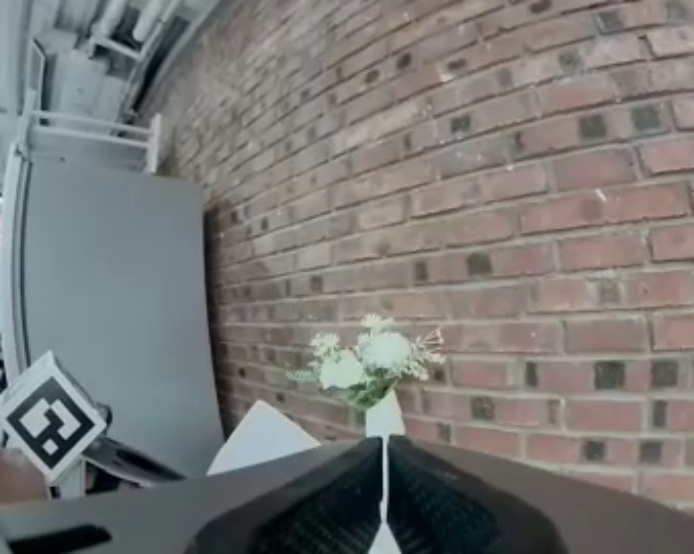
**Question:** how far away is point column 457, row 133 from point column 627, row 389
Give it in inches. Number only.
**Answer:** 18.4

**Question:** Taking point column 627, row 389 as the closer one, how much farther is point column 215, row 29 (inches)? Number only.
**Answer:** 32.1

**Question:** Which of the two, point column 578, row 189 or point column 277, row 256, is further from the camera?
**Answer:** point column 277, row 256

**Question:** Which sits closer to the camera, point column 457, row 133 or point column 189, row 248, in this frame?
**Answer:** point column 457, row 133

**Question:** Please tell me the depth of point column 318, row 95 as seen from the camera. Give it in inches. Number only.
**Answer:** 26.7

**Question:** How far is point column 189, row 248 to point column 578, row 189 (inches)? Number only.
**Answer:** 37.1

